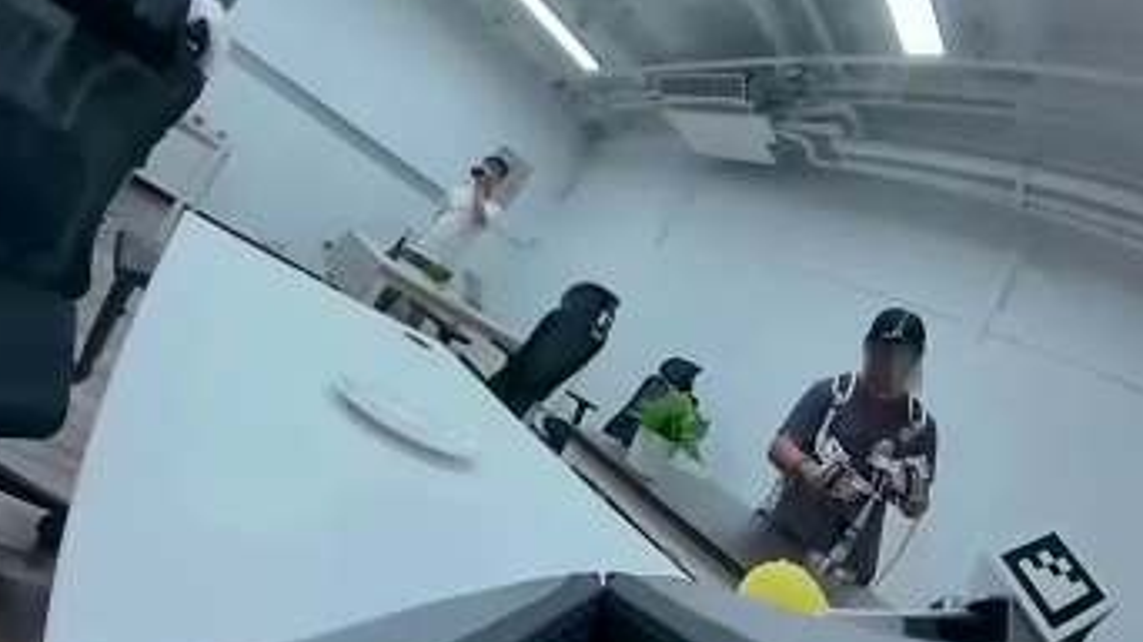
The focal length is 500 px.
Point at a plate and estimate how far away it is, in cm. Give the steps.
Pixel: (429, 433)
Opposite edges: (335, 380), (471, 458)
Apparent span = √((471 − 335)² + (458 − 380)²) = 157 px
Real span ≈ 16.2 cm
Depth = focal length × real span ÷ apparent span = 500 × 16.2 ÷ 157 = 51.6 cm
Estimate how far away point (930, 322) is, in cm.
258.1
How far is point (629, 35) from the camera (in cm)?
399.6
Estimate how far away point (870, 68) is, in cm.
281.9
